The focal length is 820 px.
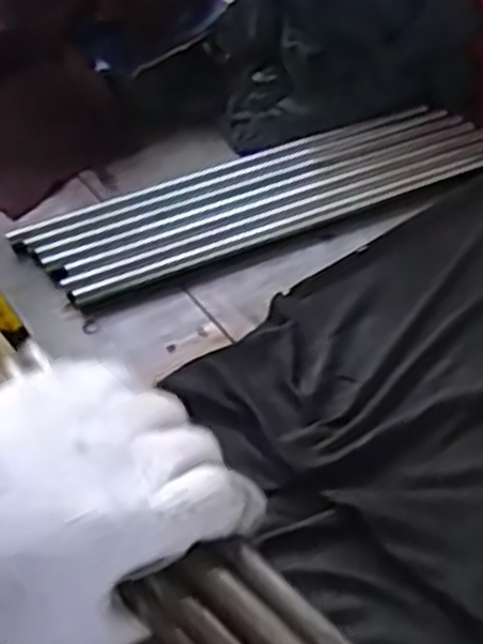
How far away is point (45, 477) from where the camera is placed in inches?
11.83

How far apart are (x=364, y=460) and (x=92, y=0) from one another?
0.47m

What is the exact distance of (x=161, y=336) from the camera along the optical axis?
1.853 feet

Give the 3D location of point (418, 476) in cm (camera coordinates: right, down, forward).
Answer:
(10.1, 8.8, 45.9)

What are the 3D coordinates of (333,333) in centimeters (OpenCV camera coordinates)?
(6.1, 0.7, 53.8)

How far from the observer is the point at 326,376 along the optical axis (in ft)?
1.69

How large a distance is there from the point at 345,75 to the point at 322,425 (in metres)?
0.31

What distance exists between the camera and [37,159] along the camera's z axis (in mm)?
699

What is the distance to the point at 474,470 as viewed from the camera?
1.502 ft

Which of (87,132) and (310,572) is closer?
(310,572)

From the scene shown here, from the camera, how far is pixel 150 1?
72.0 centimetres

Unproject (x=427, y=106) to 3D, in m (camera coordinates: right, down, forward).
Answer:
(0.156, -0.179, 0.678)

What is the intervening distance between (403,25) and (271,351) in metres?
0.29

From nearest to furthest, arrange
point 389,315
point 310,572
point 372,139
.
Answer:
point 310,572 → point 389,315 → point 372,139

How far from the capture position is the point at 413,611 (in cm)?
41.0

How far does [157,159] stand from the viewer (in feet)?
2.28

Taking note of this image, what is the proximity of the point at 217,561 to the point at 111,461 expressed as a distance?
56mm

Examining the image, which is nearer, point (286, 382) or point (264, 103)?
point (286, 382)

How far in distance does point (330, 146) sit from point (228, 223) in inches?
4.22

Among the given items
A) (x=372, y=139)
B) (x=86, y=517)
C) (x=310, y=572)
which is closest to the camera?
(x=86, y=517)

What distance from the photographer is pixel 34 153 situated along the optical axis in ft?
2.29

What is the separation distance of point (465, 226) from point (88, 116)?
0.33m

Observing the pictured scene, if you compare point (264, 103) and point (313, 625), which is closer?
point (313, 625)
